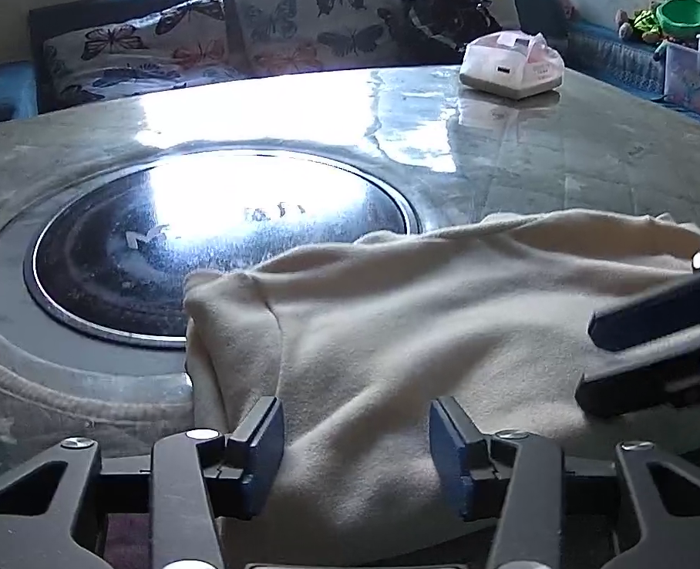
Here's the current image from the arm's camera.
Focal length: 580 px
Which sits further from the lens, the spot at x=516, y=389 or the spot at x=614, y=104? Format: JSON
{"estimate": "spot at x=614, y=104"}
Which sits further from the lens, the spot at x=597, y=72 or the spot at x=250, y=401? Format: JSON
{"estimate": "spot at x=597, y=72"}
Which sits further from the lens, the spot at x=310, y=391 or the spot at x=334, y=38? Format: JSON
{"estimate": "spot at x=334, y=38"}
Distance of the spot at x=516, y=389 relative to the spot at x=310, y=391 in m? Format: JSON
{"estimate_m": 0.068}
